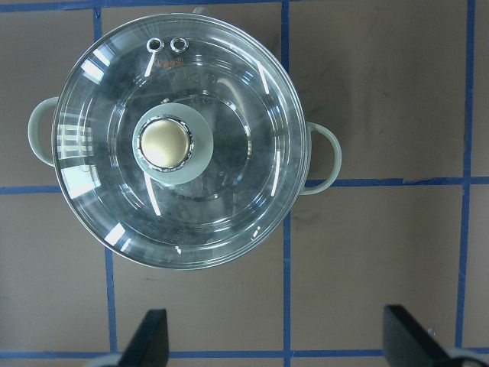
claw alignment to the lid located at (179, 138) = 0.063 m left; 0.082 m up.
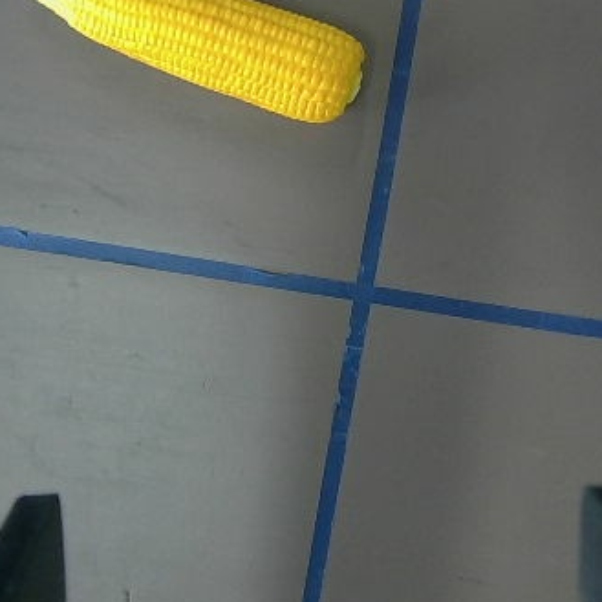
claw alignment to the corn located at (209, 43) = 0.031 m left; 0.110 m up.
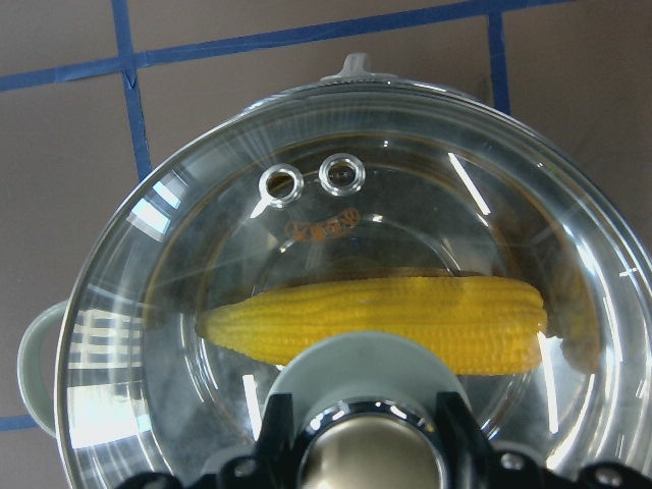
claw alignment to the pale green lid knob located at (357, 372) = 0.003 m left; 0.021 m up.
